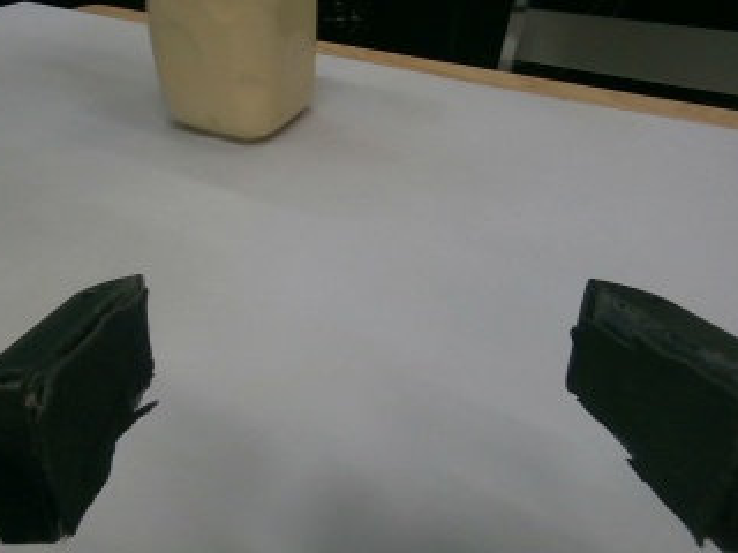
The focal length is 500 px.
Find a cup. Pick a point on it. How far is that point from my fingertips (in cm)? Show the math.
Where the fingertips would meet: at (347, 305), depth ≈ 11.2 cm
Cup: at (234, 63), depth ≈ 27.6 cm
Forward = object depth − fingertip depth = 27.6 − 11.2 = 16.4 cm
Right of the fingertips ≈ -5.0 cm
Down from the fingertips ≈ -12.4 cm
Distance = √(forward² + right² + down²) = √(16.4² + (-5.0)² + (-12.4)²) = 21.2 cm
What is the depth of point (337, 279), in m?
0.218
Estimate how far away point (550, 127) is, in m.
0.331
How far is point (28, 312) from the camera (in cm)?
20.4
